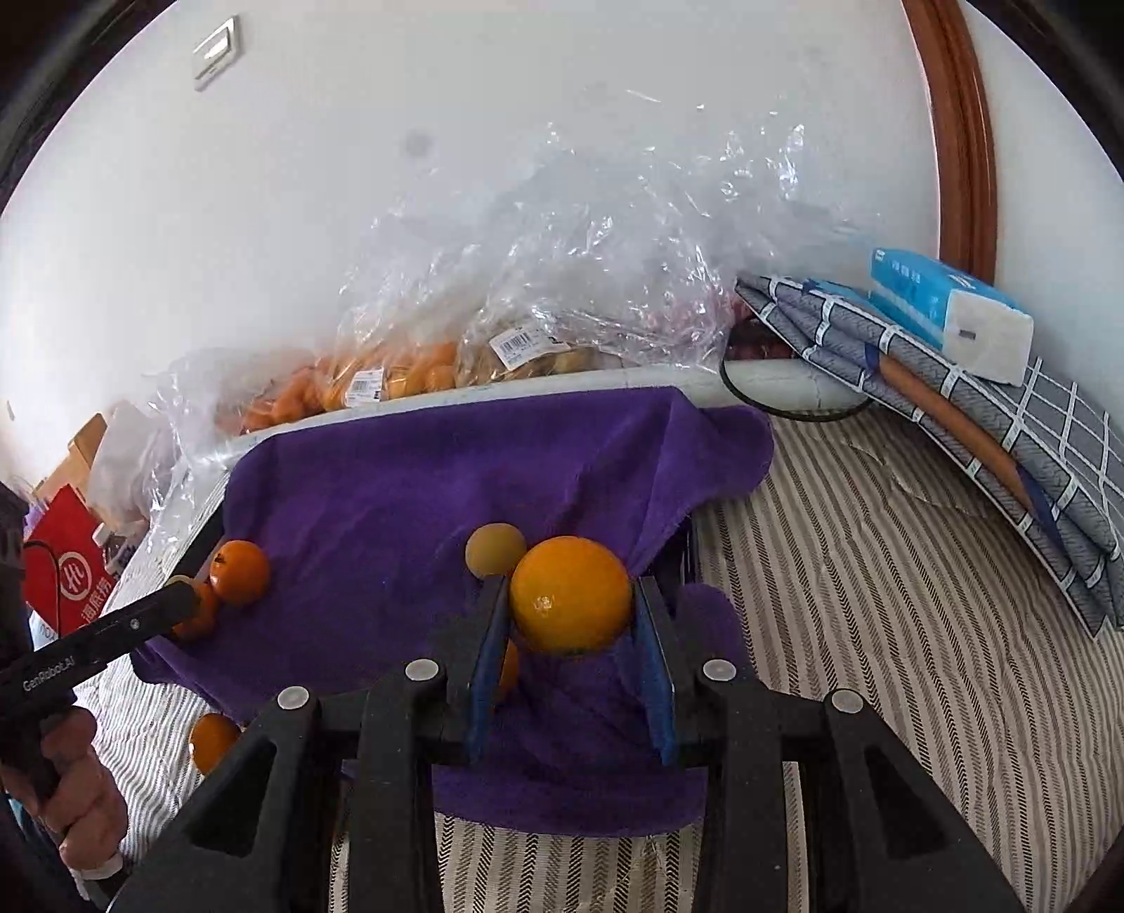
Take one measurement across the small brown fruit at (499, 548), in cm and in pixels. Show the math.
True size ≈ 2.9 cm
Edge pixels: (464, 555), (526, 543)
Apparent size = sqrt((526 - 464)^2 + (555 - 543)^2) = 63 px
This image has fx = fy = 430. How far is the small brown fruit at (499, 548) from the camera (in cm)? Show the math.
Distance = focal length * true size / apparent size = 430 * 2.9 / 63 = 19.8 cm
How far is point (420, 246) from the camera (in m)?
0.353
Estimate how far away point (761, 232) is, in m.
0.186
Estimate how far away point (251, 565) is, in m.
0.203
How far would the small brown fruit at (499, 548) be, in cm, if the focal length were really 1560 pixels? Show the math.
Distance = focal length * true size / apparent size = 1560 * 2.9 / 63 = 71.8 cm
